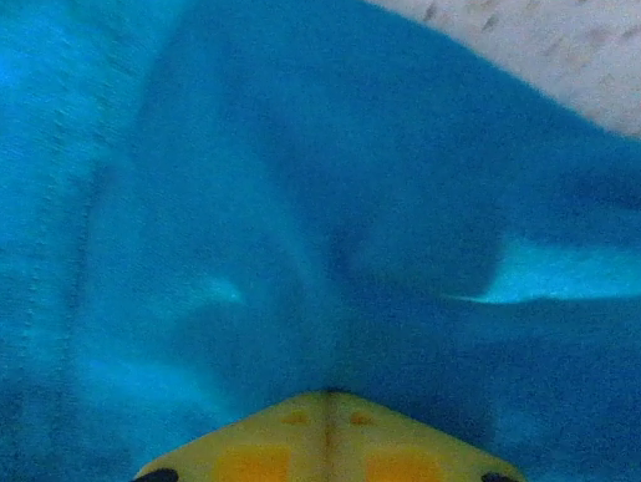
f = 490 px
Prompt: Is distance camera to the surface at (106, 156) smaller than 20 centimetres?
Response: Yes.

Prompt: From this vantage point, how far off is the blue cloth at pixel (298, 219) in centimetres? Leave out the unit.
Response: 8.9

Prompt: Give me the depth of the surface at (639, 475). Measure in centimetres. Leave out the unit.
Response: 8.1

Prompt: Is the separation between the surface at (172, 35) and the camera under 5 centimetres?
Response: No.

